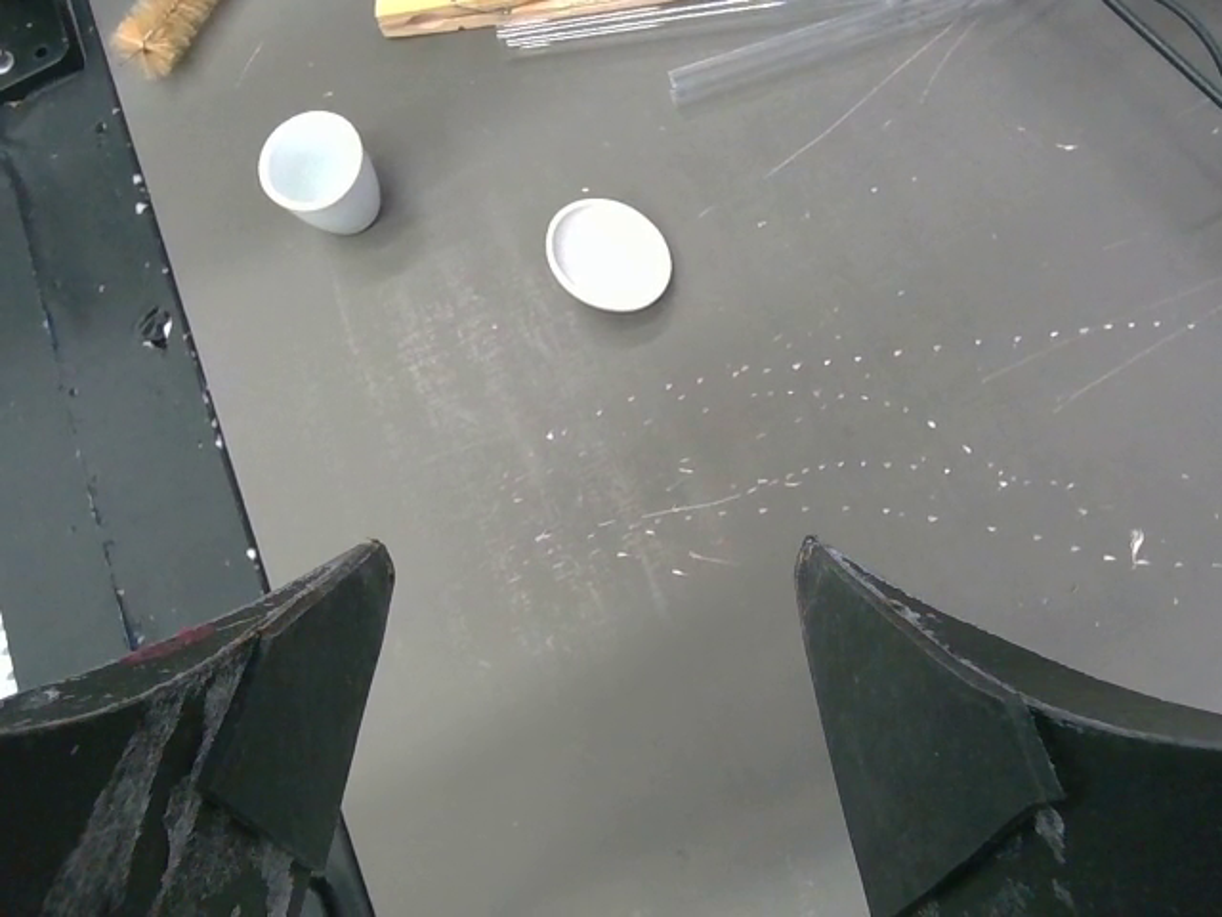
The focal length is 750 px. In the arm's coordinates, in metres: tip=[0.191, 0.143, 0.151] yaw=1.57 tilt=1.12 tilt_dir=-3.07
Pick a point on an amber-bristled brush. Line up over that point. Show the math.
Amber-bristled brush: pixel (155, 39)
Where the gripper would land: (644, 605)
Offset right in the picture ~ -0.237 m
Offset up in the picture ~ 0.270 m
Picture right, in the arm's axes = (cos(yaw), sin(yaw)) = (cos(1.57), sin(1.57)) = (0.001, 1.000)
Picture up, in the arm's axes = (-sin(yaw), cos(yaw)) = (-1.000, 0.001)
Move = offset right * picture right + offset up * picture up = -0.237 * (0.001, 1.000) + 0.270 * (-1.000, 0.001) = (-0.270, -0.237) m
Goal = tip + move = (0.191, 0.143) + (-0.270, -0.237) = (-0.079, -0.094) m
Distance to move = sqrt((-0.270)**2 + (-0.237)**2) = 0.359 m
Lined up to begin with (within 0.02 m)? 0.359 >= 0.02, so no
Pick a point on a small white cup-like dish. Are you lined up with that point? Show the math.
Small white cup-like dish: pixel (316, 170)
Where the gripper would land: (644, 605)
Offset right in the picture ~ -0.139 m
Offset up in the picture ~ 0.182 m
Picture right, in the arm's axes = (cos(yaw), sin(yaw)) = (cos(1.57), sin(1.57)) = (0.001, 1.000)
Picture up, in the arm's axes = (-sin(yaw), cos(yaw)) = (-1.000, 0.001)
Move = offset right * picture right + offset up * picture up = -0.139 * (0.001, 1.000) + 0.182 * (-1.000, 0.001) = (-0.182, -0.139) m
Goal = tip + move = (0.191, 0.143) + (-0.182, -0.139) = (0.009, 0.004) m
Distance to move = sqrt((-0.182)**2 + (-0.139)**2) = 0.229 m
Lined up (within 0.02 m)? 0.229 >= 0.02, so no
